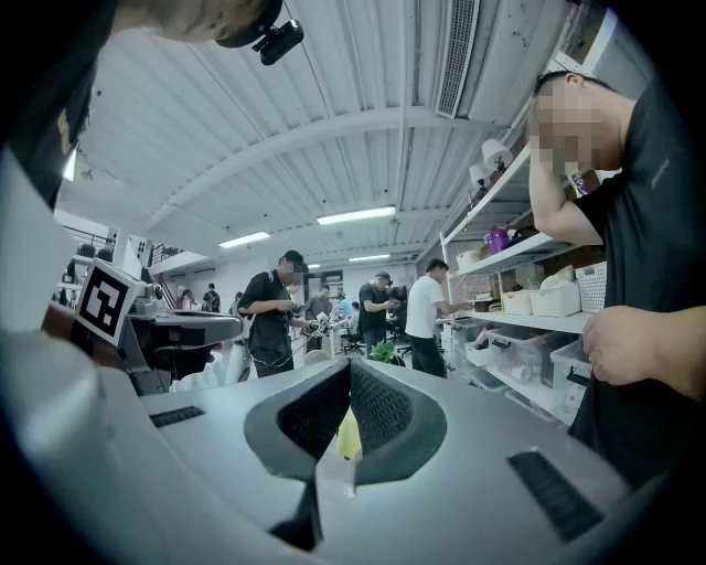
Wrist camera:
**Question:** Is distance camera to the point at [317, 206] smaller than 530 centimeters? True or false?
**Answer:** True.

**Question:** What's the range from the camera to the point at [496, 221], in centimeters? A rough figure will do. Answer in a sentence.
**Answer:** The point at [496, 221] is at a depth of 129 centimeters.

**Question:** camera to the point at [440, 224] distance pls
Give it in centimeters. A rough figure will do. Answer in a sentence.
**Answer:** The camera is separated from the point at [440, 224] by 353 centimeters.

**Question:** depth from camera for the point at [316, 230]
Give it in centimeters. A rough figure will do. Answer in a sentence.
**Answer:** The distance from the camera to the point at [316, 230] is 361 centimeters.

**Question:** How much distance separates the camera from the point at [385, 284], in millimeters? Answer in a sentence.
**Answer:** The z-distance from the camera to the point at [385, 284] is 2175 millimeters.

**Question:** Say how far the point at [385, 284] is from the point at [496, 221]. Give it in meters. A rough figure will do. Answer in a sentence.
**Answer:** The vector from the point at [385, 284] to the point at [496, 221] has a length of 1.48 meters.

